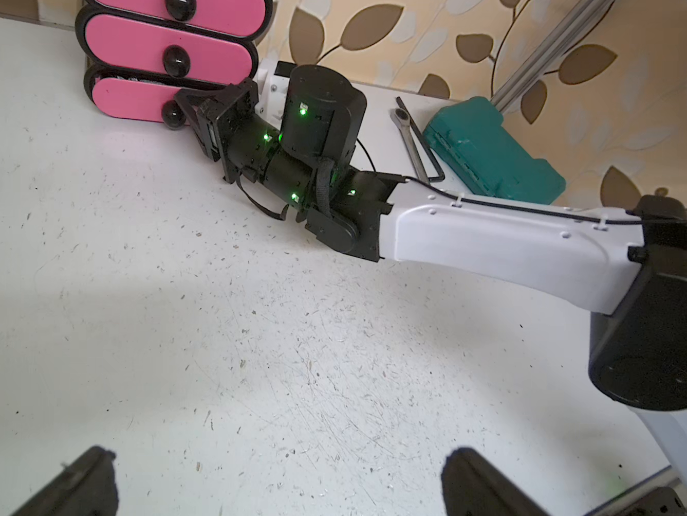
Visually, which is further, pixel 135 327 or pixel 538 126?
pixel 538 126

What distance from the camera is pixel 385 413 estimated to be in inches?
15.40

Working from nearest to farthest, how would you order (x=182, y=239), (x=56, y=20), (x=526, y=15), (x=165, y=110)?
(x=182, y=239)
(x=165, y=110)
(x=56, y=20)
(x=526, y=15)

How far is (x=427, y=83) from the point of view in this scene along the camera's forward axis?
80.9 cm

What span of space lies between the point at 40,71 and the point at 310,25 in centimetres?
42.2

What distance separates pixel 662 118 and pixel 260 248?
754mm

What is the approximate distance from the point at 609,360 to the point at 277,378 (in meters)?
0.274

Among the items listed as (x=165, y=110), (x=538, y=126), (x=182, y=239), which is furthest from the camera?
(x=538, y=126)

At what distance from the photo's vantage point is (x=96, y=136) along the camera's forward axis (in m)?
0.374

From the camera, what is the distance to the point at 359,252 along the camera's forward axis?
1.199 feet

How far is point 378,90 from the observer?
2.347 ft

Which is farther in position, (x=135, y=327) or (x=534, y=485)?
(x=534, y=485)

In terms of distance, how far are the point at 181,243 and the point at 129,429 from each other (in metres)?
0.184

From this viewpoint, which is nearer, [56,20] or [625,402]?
[625,402]

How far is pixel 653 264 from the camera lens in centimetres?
25.4

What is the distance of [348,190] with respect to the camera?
34.8 centimetres

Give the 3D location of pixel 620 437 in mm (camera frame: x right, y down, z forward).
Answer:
(379, 237, 553)

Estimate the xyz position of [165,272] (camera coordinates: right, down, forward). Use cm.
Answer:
(-19.1, 1.4, 34.1)

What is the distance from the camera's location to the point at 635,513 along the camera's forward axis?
478mm

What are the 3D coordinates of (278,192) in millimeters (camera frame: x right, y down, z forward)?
(-72, -67, 370)

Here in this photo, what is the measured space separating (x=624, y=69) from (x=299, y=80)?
0.745m

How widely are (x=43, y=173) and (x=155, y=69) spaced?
0.166 m

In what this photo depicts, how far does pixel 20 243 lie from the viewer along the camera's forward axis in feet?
0.930
